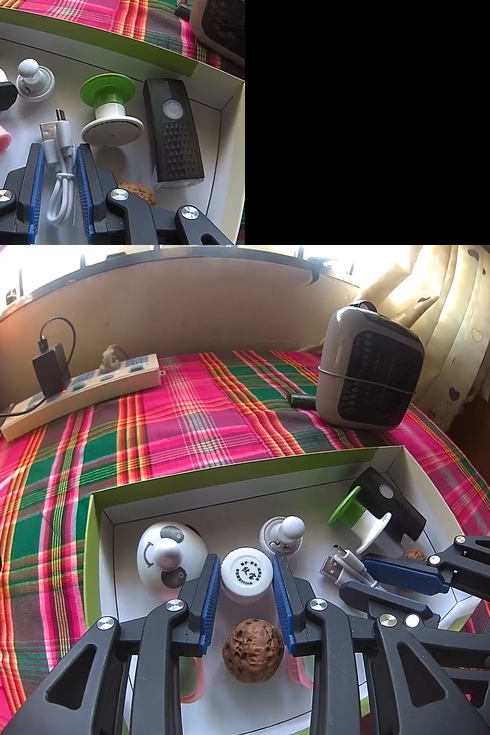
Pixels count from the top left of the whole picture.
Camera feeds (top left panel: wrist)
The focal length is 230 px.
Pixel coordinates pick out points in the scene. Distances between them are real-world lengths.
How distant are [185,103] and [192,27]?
0.100 m

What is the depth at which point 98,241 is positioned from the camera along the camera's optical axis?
0.235 feet

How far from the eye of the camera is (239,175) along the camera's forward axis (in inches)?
4.34

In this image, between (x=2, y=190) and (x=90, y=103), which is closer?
(x=2, y=190)

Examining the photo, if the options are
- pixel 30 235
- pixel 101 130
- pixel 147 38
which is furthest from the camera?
pixel 147 38

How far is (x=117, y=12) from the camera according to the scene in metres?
0.211

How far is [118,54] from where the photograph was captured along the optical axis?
0.492 feet

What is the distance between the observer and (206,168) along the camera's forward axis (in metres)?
0.141

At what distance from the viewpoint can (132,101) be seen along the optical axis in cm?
15.6

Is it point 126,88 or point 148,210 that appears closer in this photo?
point 148,210

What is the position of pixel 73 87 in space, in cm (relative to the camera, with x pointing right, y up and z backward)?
(-3.3, 2.4, -15.4)

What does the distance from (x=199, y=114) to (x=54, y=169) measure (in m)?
0.103

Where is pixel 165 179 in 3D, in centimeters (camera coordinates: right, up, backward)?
(2.2, -2.8, -11.1)

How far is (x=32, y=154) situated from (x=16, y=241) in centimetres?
4.6

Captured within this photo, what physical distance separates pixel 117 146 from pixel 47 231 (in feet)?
0.205

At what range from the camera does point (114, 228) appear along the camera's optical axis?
0.240 ft

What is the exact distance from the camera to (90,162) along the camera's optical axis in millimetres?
103
